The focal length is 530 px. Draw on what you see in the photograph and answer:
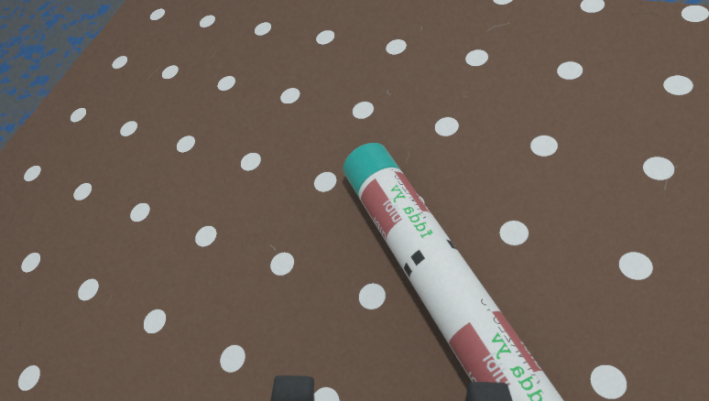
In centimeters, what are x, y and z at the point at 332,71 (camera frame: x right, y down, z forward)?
(-1.0, -5.8, 23.8)

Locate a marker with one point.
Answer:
(448, 284)

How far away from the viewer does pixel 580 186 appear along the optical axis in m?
0.181

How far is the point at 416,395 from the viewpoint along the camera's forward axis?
0.160m

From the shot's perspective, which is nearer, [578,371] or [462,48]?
[578,371]

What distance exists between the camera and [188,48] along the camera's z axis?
27.3 centimetres

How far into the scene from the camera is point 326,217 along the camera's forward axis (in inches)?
7.88

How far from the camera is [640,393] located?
0.481ft

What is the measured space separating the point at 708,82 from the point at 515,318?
0.364ft

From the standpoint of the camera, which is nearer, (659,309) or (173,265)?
(659,309)

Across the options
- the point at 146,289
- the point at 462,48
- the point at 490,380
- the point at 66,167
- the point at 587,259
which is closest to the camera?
the point at 490,380

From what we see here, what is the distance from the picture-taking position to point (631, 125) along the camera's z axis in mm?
188

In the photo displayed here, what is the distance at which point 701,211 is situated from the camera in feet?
0.549

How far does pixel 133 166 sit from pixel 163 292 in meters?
0.069

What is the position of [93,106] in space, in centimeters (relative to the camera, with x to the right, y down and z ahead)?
(-13.3, -4.8, 26.8)

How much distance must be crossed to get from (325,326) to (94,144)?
0.154m

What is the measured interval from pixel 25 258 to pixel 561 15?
0.250 m

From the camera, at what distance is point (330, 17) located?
0.845 ft
